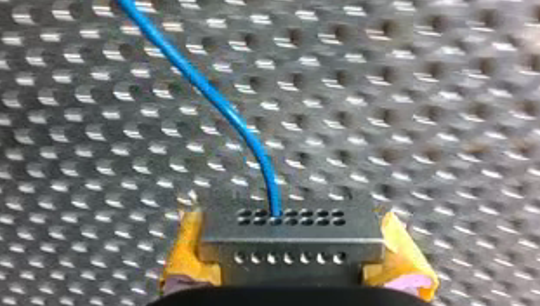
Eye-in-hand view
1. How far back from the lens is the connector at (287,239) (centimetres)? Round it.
About 12 centimetres from the camera.
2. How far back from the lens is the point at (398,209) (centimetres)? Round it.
About 26 centimetres from the camera.
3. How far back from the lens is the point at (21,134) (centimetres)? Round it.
About 27 centimetres from the camera.
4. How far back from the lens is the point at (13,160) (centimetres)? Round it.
About 28 centimetres from the camera.
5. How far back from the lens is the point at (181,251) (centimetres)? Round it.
About 13 centimetres from the camera.
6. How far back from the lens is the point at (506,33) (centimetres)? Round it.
About 21 centimetres from the camera.
